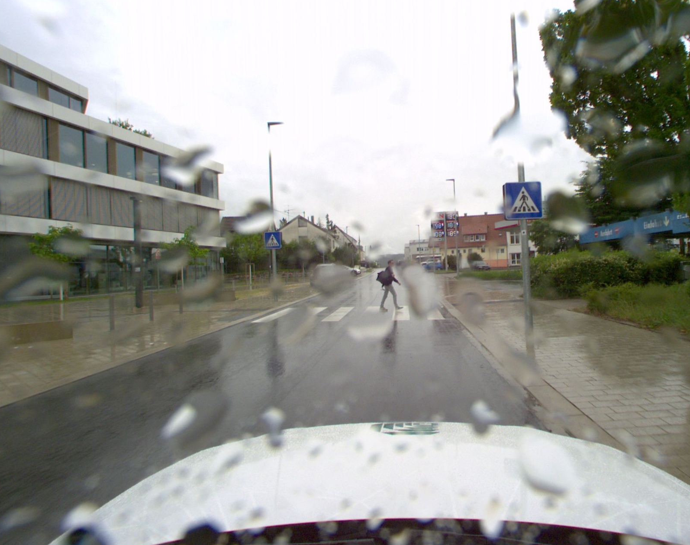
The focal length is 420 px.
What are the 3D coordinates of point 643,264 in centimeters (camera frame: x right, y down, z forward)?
(1085, -29, 1389)

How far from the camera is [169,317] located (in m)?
14.6

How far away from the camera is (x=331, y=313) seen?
533 inches

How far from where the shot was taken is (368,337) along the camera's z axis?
345 inches

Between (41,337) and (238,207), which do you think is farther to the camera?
(238,207)

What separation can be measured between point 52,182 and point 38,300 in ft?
35.7

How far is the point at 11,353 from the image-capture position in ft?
33.1

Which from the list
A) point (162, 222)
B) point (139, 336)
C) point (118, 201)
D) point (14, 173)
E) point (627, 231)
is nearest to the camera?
point (139, 336)

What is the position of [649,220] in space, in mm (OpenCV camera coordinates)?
(17393, -2881, 21713)

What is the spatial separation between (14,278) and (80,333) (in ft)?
83.7

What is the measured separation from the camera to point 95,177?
35.8m

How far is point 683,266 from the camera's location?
13.7 meters

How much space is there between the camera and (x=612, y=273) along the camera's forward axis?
1394 cm

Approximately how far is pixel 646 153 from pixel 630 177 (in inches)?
908

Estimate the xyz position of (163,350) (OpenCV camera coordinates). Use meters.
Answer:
(-3.33, 1.45, 8.50)

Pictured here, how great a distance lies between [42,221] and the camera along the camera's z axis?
105 feet

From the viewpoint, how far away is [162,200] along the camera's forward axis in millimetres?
42462

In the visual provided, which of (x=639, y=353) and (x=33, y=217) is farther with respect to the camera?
(x=33, y=217)

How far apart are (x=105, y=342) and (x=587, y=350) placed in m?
9.54

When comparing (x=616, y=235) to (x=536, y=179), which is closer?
(x=536, y=179)

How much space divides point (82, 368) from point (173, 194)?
39045mm

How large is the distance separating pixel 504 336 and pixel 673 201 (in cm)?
638

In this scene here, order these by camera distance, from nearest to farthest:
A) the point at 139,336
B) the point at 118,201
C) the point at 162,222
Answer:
the point at 139,336, the point at 118,201, the point at 162,222
